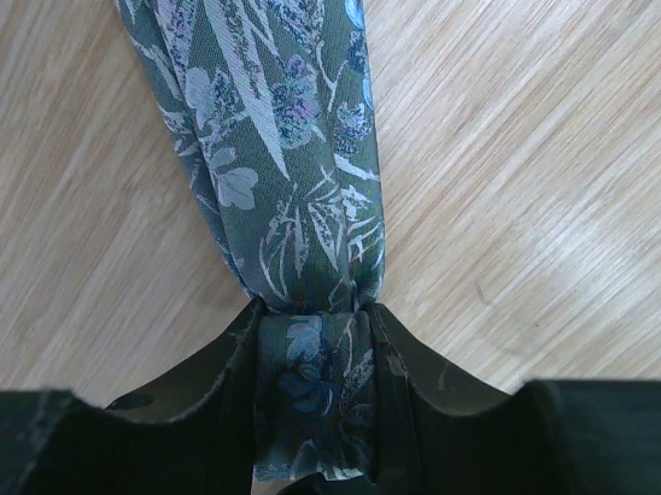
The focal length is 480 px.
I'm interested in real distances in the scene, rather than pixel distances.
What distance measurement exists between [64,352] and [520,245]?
0.494 feet

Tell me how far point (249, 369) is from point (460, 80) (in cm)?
9.0

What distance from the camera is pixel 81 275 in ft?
0.45

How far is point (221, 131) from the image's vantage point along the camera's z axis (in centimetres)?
11.1

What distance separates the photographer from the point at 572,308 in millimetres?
172

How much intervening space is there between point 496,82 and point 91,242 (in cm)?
11.9

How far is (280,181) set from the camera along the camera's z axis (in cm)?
11.7

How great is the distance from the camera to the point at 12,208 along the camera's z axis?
124mm

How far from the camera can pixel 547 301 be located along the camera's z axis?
168mm

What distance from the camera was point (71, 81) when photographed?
110 mm

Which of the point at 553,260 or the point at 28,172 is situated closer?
the point at 28,172

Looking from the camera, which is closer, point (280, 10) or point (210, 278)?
point (280, 10)

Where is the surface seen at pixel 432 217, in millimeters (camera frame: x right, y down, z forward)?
(31, -9, 144)

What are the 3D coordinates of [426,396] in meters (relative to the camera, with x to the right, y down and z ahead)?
(0.013, 0.021, 0.066)

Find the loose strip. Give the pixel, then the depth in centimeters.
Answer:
(273, 118), 11.0 centimeters

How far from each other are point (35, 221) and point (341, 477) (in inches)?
4.16

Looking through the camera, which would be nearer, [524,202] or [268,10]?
[268,10]

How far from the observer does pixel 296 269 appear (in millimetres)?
129
